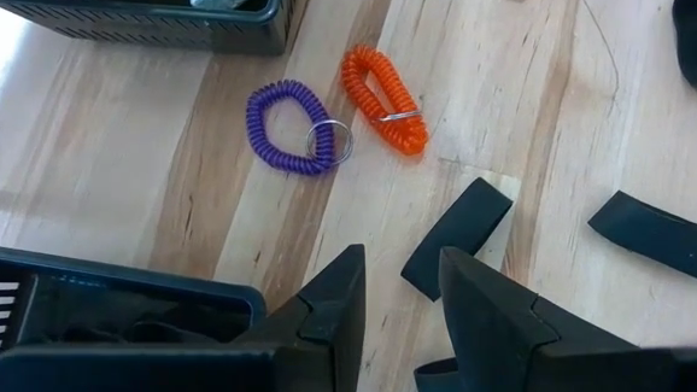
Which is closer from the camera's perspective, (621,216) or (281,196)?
(621,216)

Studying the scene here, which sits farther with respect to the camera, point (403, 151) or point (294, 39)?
point (294, 39)

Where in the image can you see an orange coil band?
[384,87]

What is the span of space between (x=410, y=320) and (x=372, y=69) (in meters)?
0.123

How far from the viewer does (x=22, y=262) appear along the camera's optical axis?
0.490 ft

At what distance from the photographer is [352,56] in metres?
0.200

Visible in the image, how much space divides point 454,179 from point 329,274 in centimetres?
12.0

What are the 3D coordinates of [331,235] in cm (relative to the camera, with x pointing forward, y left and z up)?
(19.1, 0.8, -1.9)

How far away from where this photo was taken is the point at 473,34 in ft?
0.661

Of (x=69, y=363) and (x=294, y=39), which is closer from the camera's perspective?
(x=69, y=363)

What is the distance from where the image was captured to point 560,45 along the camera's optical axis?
0.637ft

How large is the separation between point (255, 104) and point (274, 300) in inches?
3.91

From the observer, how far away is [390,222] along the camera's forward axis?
18.8cm

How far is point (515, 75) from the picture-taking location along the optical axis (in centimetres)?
19.4

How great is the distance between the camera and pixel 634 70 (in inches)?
7.34

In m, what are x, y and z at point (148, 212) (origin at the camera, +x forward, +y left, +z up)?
(0.206, 0.104, -0.009)

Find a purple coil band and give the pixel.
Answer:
[292, 127]

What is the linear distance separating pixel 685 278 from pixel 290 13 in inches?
8.95

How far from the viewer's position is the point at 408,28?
0.207 m
